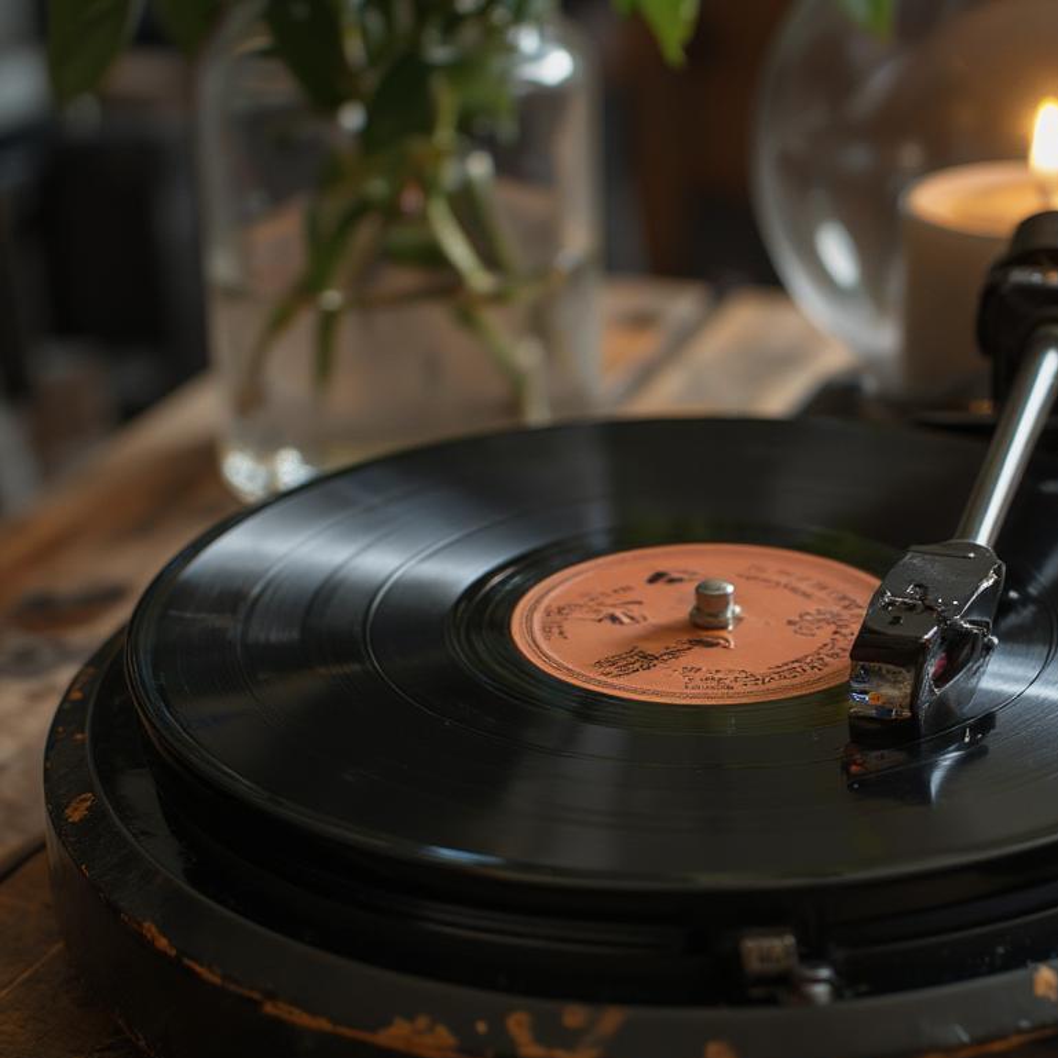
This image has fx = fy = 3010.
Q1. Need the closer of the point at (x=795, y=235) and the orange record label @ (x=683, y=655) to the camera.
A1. The orange record label @ (x=683, y=655)

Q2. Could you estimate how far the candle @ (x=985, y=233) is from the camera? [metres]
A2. 0.985 metres

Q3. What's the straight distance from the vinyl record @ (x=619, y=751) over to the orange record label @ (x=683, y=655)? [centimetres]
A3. 6.2 centimetres

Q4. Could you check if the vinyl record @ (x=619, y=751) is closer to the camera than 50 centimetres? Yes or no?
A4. No

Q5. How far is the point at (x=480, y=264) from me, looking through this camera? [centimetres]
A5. 106.2 centimetres

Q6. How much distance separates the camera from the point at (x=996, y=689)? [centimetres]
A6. 75.6 centimetres

